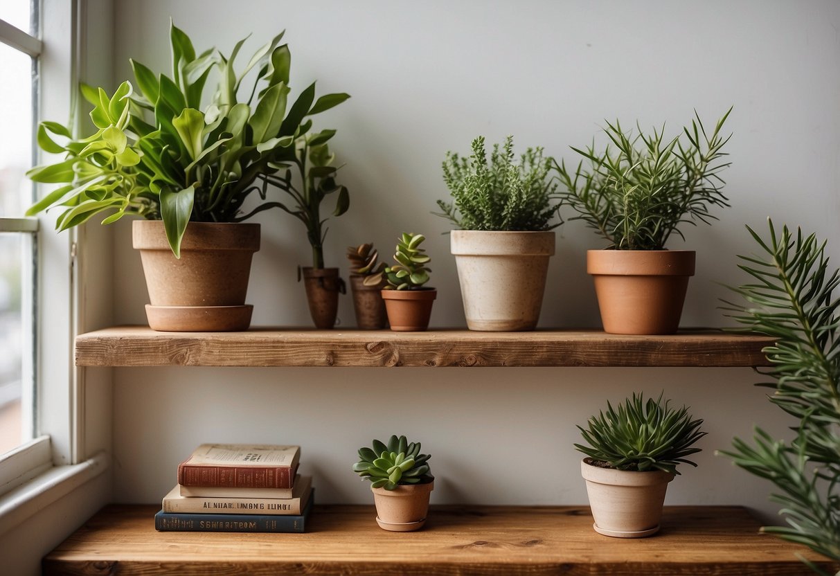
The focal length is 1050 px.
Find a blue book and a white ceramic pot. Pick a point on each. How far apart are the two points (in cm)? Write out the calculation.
Blue book: pixel (233, 521), depth ~ 148.0 cm
White ceramic pot: pixel (502, 277), depth ~ 147.6 cm
Difference in the image plane ~ 51.4 cm
Depth difference = 148.0 - 147.6 = 0.4 cm
Straight-line distance = sqrt(difference in the image plane**2 + depth difference**2) = sqrt(51.4**2 + 0.4**2) = 51.4 cm
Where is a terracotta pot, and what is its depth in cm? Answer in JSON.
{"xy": [197, 275], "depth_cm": 144.8}
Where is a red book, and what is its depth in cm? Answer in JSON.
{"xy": [240, 466], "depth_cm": 148.4}
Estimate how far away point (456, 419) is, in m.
1.611
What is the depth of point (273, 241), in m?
1.614
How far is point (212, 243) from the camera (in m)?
1.440
